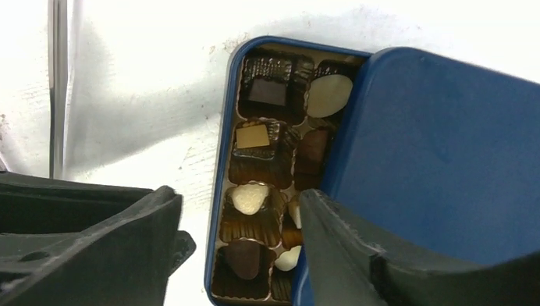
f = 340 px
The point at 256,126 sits 23.2 cm from the camera.
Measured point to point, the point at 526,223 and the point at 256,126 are 19.6 cm apart.
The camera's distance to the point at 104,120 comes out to 23.8 cm.
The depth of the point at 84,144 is 24.1 cm.
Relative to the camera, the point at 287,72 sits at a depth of 21.3 cm.
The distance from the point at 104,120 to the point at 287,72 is 13.6 cm.
